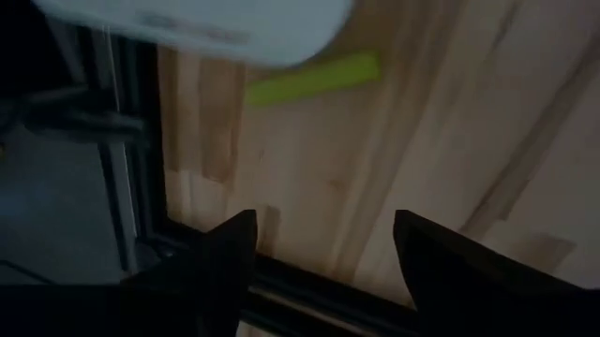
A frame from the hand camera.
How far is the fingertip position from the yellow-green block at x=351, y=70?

About 8.9 cm.

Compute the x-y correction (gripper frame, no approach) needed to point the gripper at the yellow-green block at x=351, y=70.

Right by 1.5 cm; up by 5.1 cm.

